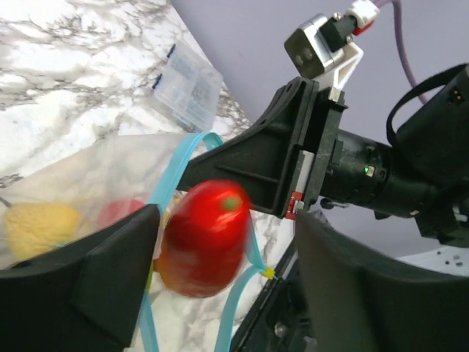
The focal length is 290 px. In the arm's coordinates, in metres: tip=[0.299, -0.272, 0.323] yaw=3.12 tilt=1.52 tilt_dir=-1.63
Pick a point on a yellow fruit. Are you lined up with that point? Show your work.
Yellow fruit: pixel (34, 238)
Spot straight below the gripper: (224, 215)
Gap right in the image: about -0.053 m
Gap up in the image: about 0.064 m, ignoring height (the point only appears below the landing spot because of the viewpoint)
Image right, in the arm's axes = (cos(yaw), sin(yaw)) = (cos(3.12), sin(3.12)) = (-1.000, 0.022)
Image up, in the arm's axes = (-sin(yaw), cos(yaw)) = (-0.022, -1.000)
Move = gap right * image right + gap up * image up = -0.053 * (-1.000, 0.022) + 0.064 * (-0.022, -1.000) = (0.052, -0.065) m
Goal = tip + move = (0.299, -0.272) + (0.052, -0.065) = (0.351, -0.337) m
Distance to move = sqrt(0.052^2 + (-0.065)^2) = 0.083 m
Lined up (within 0.02 m)? 0.083 >= 0.02, so no
